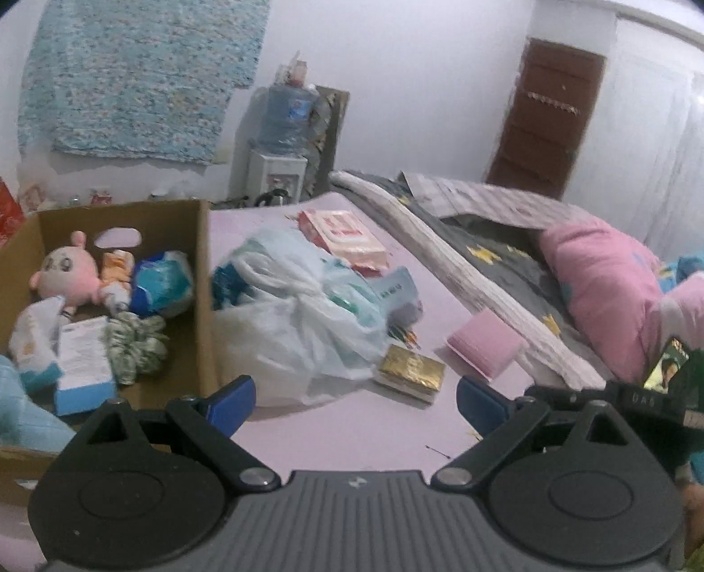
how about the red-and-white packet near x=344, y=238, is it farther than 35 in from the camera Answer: No
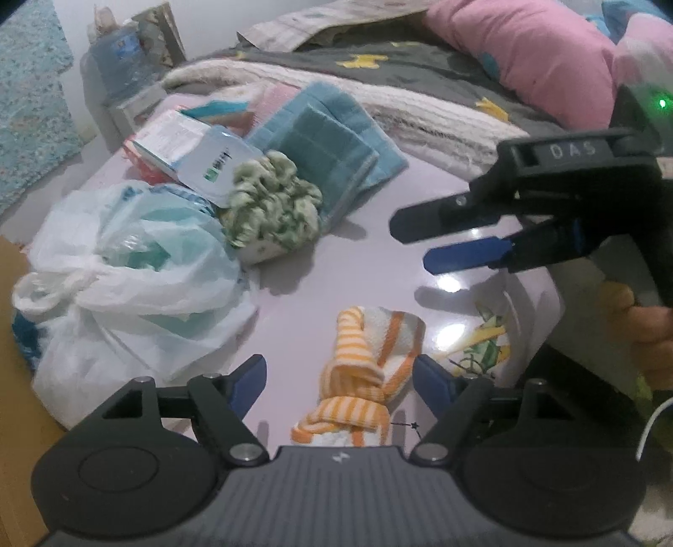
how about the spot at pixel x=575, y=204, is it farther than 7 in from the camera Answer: No
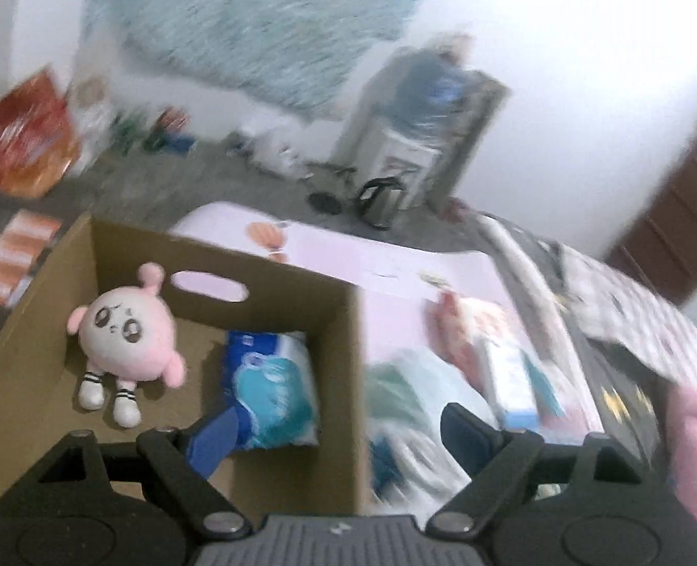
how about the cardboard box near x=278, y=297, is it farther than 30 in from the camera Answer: No
